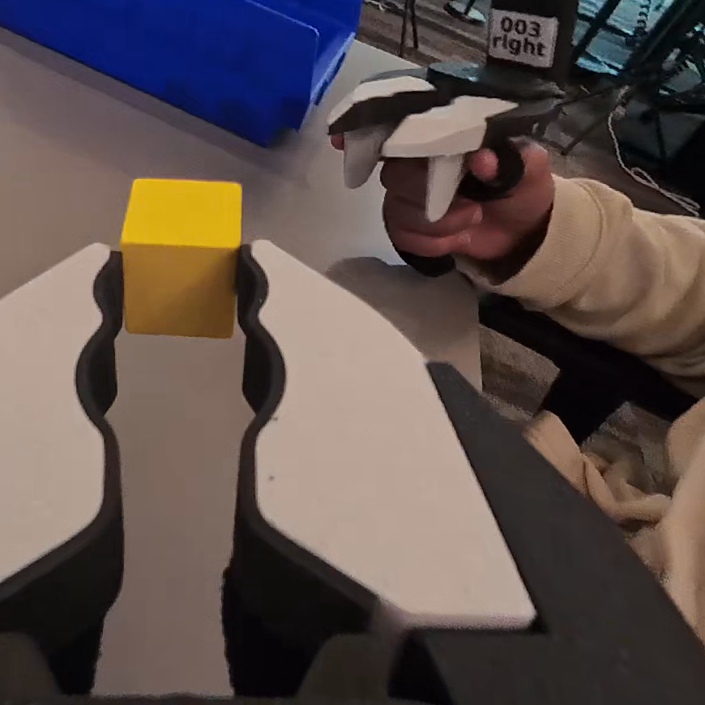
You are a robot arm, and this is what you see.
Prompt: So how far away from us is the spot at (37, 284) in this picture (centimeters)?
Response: It's roughly 10.0 cm from the lens.

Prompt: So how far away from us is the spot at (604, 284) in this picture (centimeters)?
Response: It's roughly 49.2 cm from the lens.

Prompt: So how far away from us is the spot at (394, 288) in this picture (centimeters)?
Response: It's roughly 45.0 cm from the lens.

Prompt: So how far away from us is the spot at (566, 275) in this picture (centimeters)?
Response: It's roughly 47.4 cm from the lens.

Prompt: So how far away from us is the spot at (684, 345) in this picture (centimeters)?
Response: It's roughly 54.5 cm from the lens.

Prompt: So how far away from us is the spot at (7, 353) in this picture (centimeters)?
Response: It's roughly 8.6 cm from the lens.

